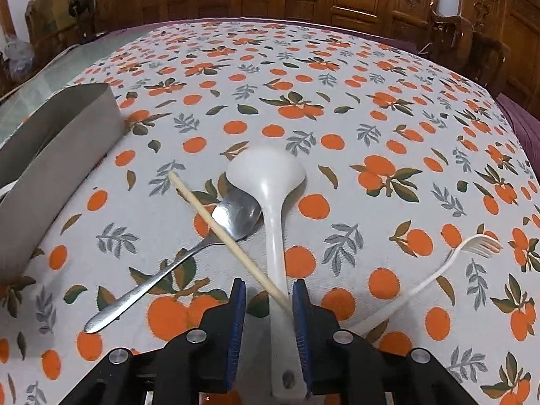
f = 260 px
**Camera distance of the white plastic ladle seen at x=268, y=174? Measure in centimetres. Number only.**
15.9

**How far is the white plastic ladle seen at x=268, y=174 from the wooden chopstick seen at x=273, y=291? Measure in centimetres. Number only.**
7.1

